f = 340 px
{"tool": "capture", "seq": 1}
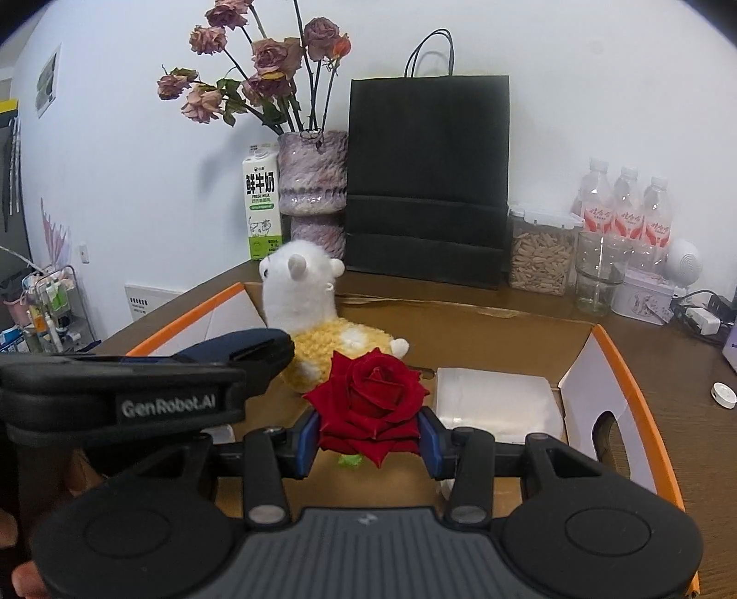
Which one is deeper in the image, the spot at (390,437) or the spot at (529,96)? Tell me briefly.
The spot at (529,96) is the more distant one.

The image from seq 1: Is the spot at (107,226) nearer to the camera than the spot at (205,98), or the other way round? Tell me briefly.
The spot at (205,98), it seems.

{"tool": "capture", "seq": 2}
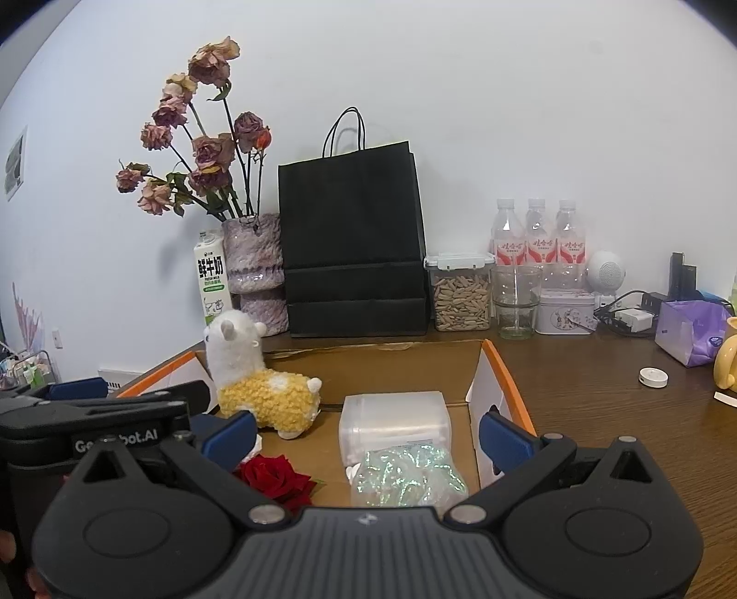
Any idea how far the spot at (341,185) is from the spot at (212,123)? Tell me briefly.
It's about 446 mm.

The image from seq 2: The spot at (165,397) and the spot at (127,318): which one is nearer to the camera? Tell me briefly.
That would be the spot at (165,397).

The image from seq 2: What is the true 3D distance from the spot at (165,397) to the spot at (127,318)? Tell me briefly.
Roughly 1047 mm in a straight line.

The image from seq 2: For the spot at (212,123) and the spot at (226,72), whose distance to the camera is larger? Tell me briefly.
The spot at (212,123), I'd say.

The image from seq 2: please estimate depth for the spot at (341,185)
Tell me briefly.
The spot at (341,185) sits about 551 mm away.

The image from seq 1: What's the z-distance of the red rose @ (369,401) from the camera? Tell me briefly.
Its depth is about 130 mm.

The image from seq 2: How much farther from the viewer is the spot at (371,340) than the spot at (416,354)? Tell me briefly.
Estimated 257 mm.

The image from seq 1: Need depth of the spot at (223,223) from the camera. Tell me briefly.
It's about 779 mm away.

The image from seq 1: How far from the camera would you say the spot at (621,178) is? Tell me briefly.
Around 416 mm.

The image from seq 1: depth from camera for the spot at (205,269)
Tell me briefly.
Depth: 868 mm.

